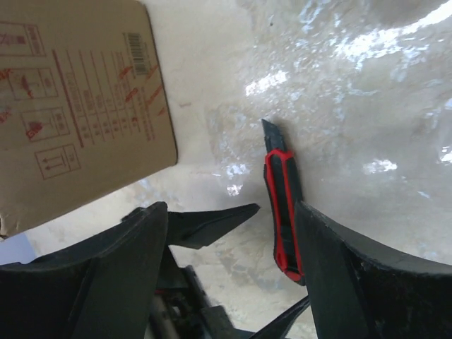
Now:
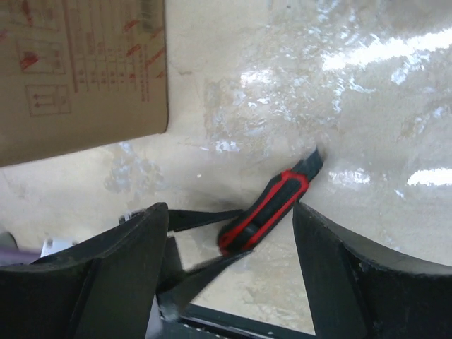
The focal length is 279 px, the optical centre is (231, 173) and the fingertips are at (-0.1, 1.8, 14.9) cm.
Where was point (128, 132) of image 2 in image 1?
[140, 172]
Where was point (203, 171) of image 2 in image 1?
[219, 197]
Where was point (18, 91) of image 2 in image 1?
[28, 160]
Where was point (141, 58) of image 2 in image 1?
[140, 100]
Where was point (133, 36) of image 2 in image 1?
[129, 82]
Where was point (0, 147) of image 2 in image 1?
[20, 213]
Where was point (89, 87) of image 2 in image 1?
[94, 139]
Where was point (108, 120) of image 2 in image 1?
[118, 166]
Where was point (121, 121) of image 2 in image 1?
[131, 163]
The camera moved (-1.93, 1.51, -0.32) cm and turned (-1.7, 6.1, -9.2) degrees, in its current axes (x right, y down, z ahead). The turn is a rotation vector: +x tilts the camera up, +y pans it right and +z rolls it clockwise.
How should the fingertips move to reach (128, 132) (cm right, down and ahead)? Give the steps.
Match in image 1: (140, 172)
Lens distortion: small
Without the rotation = (140, 172) rotated by (1.7, -6.1, 9.2) degrees = (108, 146)
Shift in x = 108 − 128 = -20 px
Pixels from centre = 108 − 231 = -123 px
Depth = (focal length × move right − pixels from centre × move ahead) ÷ shift = (279 × (-1.93) − (-123) × (-0.32)) ÷ (-20) = (-538.47 − 39.36) ÷ (-20) = -577.83 ÷ (-20) = 28.9 cm
Right of the camera = (x − centre x) × depth ÷ focal length = (128 − 231) × 28.9 ÷ 279 = -10.7 cm
Down from the camera = (y − centre y) × depth ÷ focal length = (132 − 173) × 28.9 ÷ 279 = -4.2 cm
From the fingertips = (right, down, depth) − fingertips = (-10.7, -4.2, 28.9) − (-0.1, 1.8, 14.9) = (-10.6, -6.0, 14.0) cm
Would closing now pinch that exact spot? no
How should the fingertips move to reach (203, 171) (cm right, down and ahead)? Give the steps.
Match in image 1: (219, 197)
Lens distortion: small
Without the rotation = (219, 197) rotated by (1.7, -6.1, 9.2) degrees = (186, 184)
Shift in x = 186 − 203 = -17 px
Pixels from centre = 186 − 231 = -45 px
Depth = (focal length × move right − pixels from centre × move ahead) ÷ shift = (279 × (-1.93) − (-45) × (-0.32)) ÷ (-17) = (-538.47 − 14.4) ÷ (-17) = -552.87 ÷ (-17) = 32.5 cm
Right of the camera = (x − centre x) × depth ÷ focal length = (203 − 231) × 32.5 ÷ 279 = -3.3 cm
Down from the camera = (y − centre y) × depth ÷ focal length = (171 − 173) × 32.5 ÷ 279 = -0.2 cm
From the fingertips = (right, down, depth) − fingertips = (-3.3, -0.2, 32.5) − (-0.1, 1.8, 14.9) = (-3.2, -2.0, 17.6) cm
Would closing now pinch that exact spot? no
